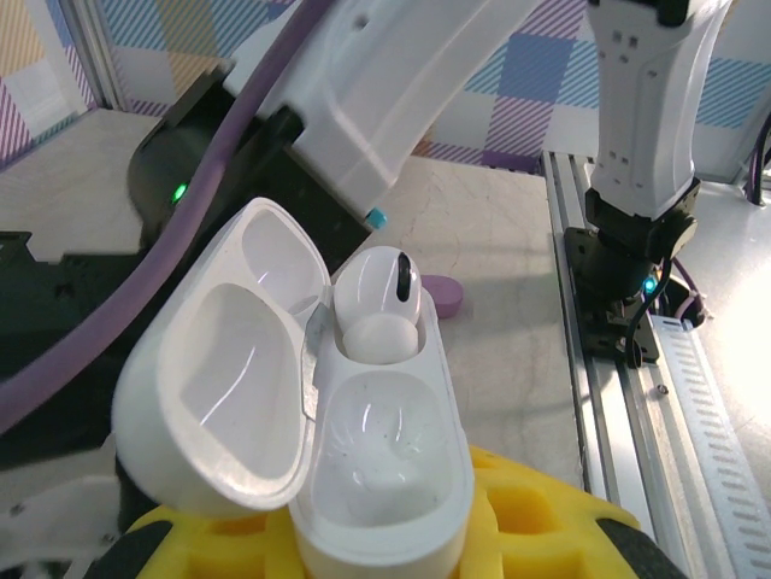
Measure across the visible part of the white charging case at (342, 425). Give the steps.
Physical size ≈ 4.2 cm
Opposite edges: (156, 317), (471, 501)
Size in the image = sqrt((471 - 156)^2 + (501 - 317)^2) = 365 px
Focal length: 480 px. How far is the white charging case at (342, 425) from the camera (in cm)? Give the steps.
Depth = focal length * physical size / size in the image = 480 * 4.2 / 365 = 5.5 cm
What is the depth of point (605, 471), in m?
0.365
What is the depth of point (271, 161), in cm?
13.8
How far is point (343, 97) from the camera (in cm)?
14.3
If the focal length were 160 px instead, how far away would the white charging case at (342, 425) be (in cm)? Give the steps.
Depth = focal length * physical size / size in the image = 160 * 4.2 / 365 = 1.8 cm
